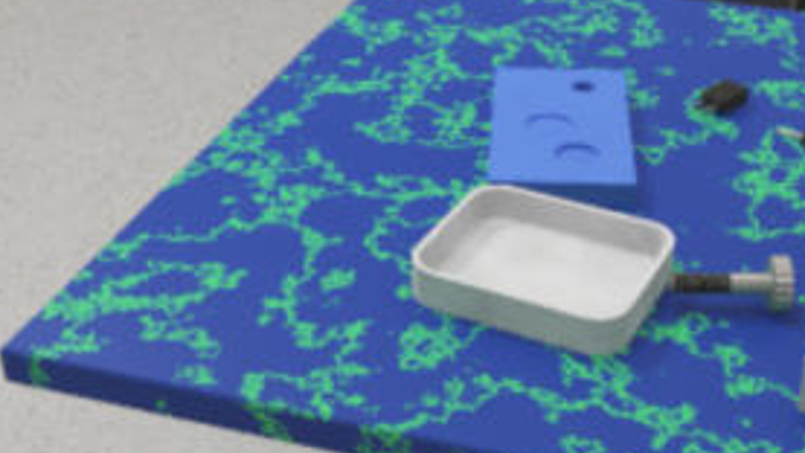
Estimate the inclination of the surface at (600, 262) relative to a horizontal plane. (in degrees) 0
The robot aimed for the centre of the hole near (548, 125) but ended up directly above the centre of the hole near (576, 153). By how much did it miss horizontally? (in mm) 53
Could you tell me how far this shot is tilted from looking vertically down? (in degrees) 58
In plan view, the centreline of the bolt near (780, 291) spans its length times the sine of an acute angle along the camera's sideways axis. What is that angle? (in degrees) 86
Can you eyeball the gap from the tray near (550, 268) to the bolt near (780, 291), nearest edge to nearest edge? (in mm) 7
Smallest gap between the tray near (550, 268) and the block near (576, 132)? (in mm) 21
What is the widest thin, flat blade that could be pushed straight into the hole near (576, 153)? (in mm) 35
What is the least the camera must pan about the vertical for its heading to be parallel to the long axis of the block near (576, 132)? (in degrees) 6
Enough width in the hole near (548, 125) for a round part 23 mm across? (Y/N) Y
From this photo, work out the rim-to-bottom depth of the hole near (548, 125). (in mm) 3
